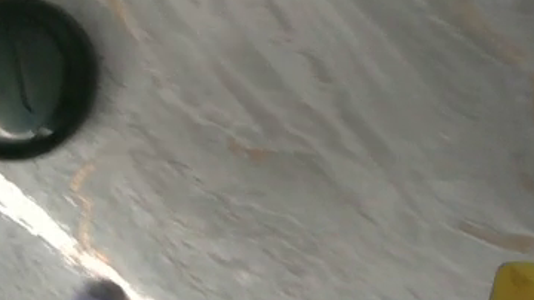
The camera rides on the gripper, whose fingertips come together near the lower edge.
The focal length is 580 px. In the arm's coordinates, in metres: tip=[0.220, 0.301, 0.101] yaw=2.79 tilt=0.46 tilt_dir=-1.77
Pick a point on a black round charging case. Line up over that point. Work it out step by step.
Black round charging case: pixel (15, 77)
Going straight down, the gripper lands at: (225, 194)
Offset right in the image ≈ -0.058 m
Offset up in the image ≈ 0.037 m
Image right, in the arm's axes = (cos(yaw), sin(yaw)) = (cos(2.79), sin(2.79)) = (-0.939, 0.344)
Image up, in the arm's axes = (-sin(yaw), cos(yaw)) = (-0.344, -0.939)
Move = offset right × image right + offset up × image up = -0.058 × (-0.939, 0.344) + 0.037 × (-0.344, -0.939) = (0.042, -0.055) m
Target = tip + move = (0.220, 0.301) + (0.042, -0.055) = (0.262, 0.246) m
Distance to move = √(0.042² + (-0.055)²) = 0.069 m
Lined up before the move (within 0.02 m)? 0.069 ≥ 0.02, so no
